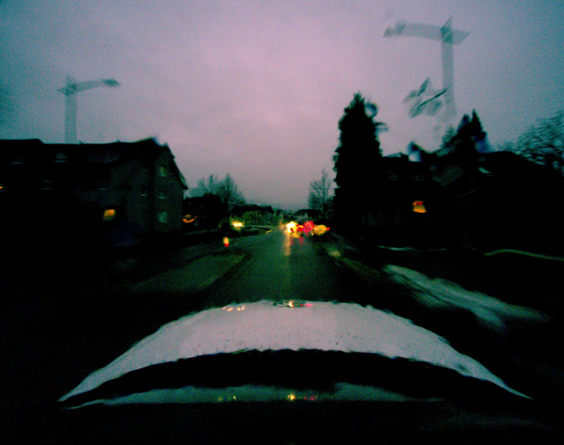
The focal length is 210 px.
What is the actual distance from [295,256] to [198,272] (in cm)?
419

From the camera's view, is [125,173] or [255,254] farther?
[125,173]

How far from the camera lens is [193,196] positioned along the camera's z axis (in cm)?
2492

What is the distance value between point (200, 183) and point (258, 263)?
2043 cm

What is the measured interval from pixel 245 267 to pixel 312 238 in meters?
12.0

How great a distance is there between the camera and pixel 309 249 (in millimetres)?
11366

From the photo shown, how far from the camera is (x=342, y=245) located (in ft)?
42.5

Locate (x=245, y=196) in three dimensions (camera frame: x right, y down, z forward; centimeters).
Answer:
(-636, -381, 3295)

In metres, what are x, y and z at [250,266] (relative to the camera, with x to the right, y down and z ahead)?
(-1.22, 1.54, 7.30)

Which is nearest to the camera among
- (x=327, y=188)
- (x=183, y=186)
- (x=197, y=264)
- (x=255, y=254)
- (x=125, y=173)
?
(x=197, y=264)

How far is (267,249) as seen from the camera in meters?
11.6

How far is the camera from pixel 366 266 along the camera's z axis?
22.7 feet

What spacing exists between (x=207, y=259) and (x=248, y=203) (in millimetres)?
24525

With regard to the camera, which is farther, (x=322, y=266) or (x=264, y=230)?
(x=264, y=230)

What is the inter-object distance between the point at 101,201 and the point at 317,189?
1932cm

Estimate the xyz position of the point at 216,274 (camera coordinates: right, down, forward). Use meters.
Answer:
(-2.07, 1.55, 6.24)

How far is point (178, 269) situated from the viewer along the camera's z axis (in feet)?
22.6

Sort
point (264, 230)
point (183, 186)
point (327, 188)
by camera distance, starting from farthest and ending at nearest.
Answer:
point (264, 230) → point (183, 186) → point (327, 188)

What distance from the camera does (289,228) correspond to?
26.6 metres

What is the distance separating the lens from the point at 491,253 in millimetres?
5841

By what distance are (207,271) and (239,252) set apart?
2.95m

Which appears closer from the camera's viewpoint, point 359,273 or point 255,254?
point 359,273

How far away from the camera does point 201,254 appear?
939cm
